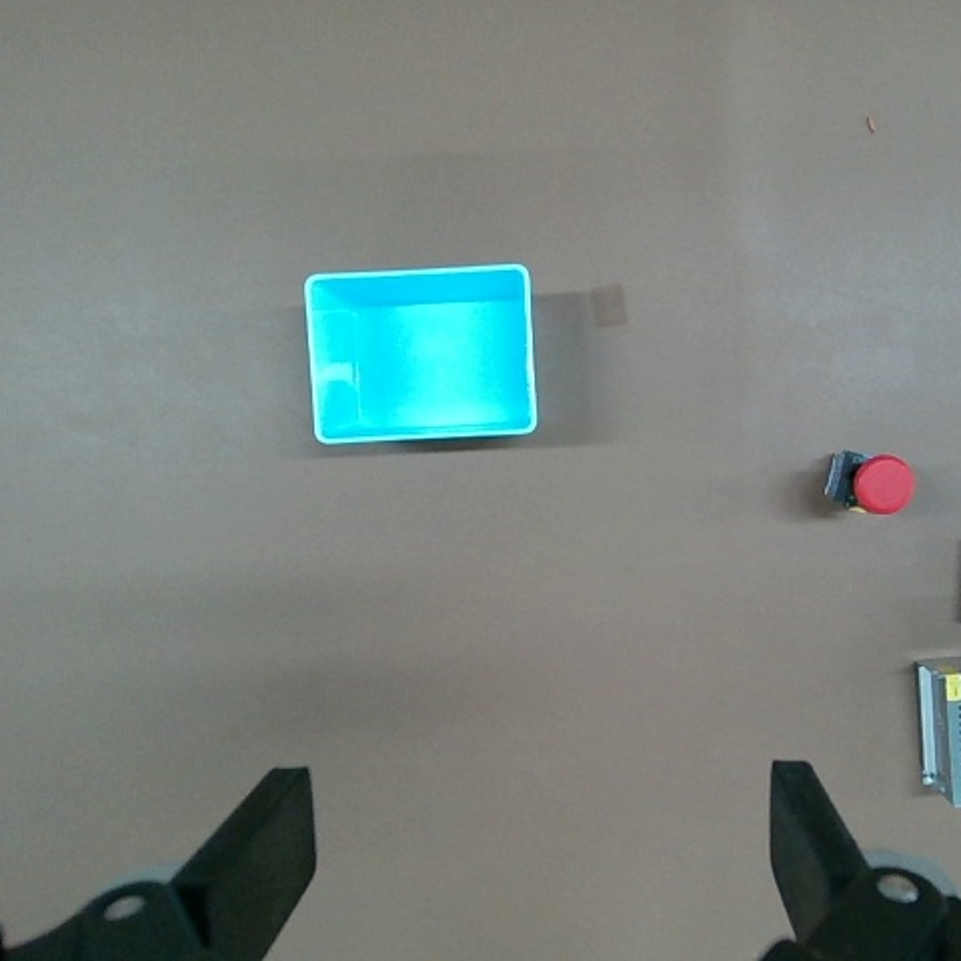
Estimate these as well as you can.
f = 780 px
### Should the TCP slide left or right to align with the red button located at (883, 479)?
right

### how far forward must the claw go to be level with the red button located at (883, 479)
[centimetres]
33.9

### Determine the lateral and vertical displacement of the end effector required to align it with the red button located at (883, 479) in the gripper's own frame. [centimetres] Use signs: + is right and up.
19.5, 3.9

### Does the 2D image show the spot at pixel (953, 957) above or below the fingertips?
below

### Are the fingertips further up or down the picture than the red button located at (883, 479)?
down

